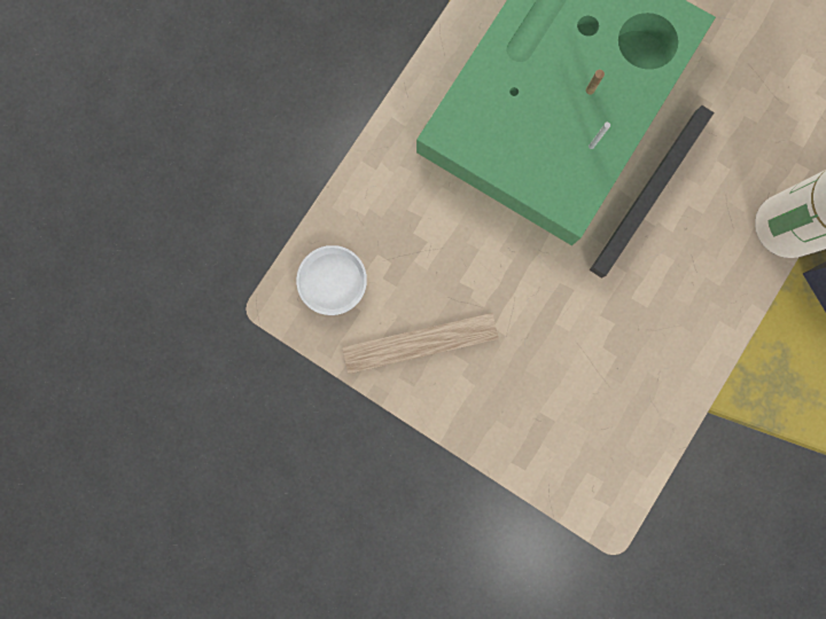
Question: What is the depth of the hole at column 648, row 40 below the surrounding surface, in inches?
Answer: 1

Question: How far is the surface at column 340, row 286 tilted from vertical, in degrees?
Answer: 90

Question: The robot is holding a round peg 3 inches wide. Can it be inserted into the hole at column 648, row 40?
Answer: no

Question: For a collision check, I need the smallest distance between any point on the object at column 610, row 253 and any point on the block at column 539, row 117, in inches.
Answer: 1

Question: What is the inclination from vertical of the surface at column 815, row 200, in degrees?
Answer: 0

